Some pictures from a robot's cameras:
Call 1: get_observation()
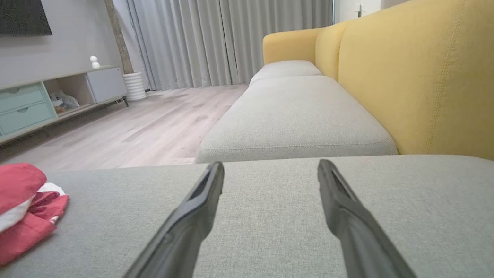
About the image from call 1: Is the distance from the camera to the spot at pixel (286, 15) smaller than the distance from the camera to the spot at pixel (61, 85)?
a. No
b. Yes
a.
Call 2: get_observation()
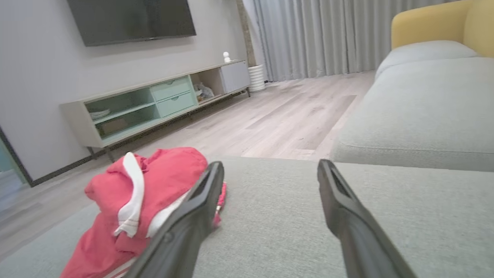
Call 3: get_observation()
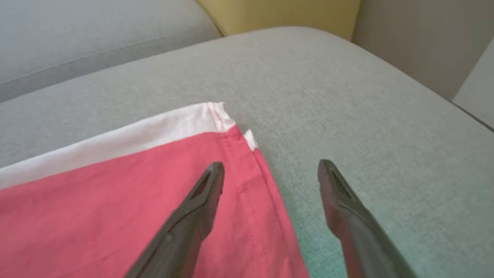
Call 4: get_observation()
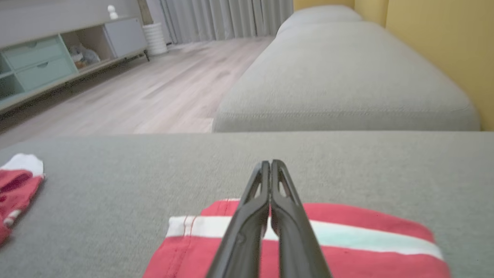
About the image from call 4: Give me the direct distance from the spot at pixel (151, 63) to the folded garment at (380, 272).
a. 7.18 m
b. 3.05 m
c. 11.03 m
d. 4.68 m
b.
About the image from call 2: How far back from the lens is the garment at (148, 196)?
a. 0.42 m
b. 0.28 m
b.
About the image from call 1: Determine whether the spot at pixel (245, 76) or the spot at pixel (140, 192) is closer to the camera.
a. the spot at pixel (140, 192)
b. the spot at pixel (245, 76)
a.
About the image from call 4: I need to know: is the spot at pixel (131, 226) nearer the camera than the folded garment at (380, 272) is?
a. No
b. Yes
a.
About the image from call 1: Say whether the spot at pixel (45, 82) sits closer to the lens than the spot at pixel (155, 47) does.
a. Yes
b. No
a.
